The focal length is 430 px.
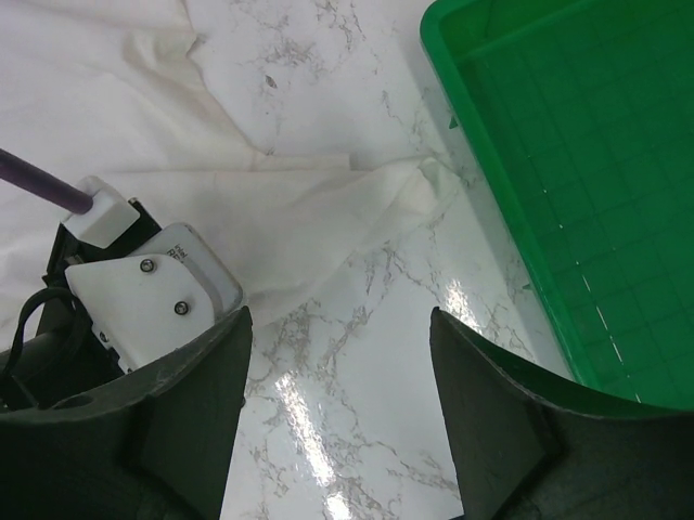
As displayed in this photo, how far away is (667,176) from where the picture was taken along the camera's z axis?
0.288m

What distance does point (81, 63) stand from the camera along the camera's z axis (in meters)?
0.362

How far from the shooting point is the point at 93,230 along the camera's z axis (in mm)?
192

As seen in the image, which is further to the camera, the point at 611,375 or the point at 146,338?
the point at 611,375

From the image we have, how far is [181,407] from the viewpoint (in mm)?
86

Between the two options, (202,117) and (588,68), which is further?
(202,117)

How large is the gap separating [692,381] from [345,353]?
0.236 metres

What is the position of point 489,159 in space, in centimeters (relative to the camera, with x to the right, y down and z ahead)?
(8.5, -5.9, 24.8)

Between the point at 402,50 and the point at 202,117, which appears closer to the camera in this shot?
the point at 402,50

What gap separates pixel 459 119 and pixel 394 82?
90 mm

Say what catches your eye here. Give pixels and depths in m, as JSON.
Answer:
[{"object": "shirt", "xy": [315, 217], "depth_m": 0.326}, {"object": "green tray", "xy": [563, 161], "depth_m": 0.298}]

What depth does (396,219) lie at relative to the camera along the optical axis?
0.316 meters

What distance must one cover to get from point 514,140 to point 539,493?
0.281m

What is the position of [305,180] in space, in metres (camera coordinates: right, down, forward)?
(-0.030, -0.062, 0.327)

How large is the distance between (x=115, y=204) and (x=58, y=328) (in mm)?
66

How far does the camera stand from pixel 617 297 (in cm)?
29.1

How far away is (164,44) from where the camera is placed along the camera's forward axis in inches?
13.79

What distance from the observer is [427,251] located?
0.312 metres
